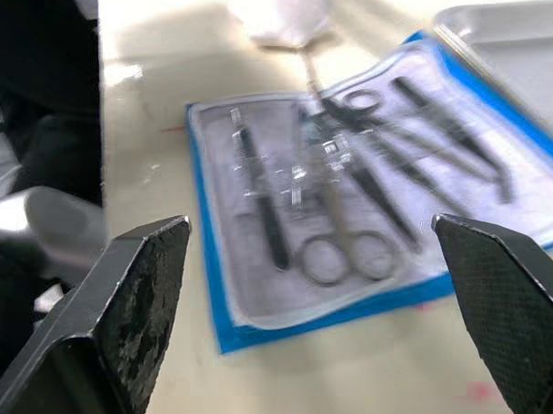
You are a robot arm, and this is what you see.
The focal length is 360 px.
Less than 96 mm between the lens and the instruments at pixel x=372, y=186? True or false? False
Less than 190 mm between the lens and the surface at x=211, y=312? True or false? True
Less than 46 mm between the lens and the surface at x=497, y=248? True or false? False
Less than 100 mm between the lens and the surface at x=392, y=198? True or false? False
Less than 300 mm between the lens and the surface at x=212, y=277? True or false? True
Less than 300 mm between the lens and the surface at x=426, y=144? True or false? True
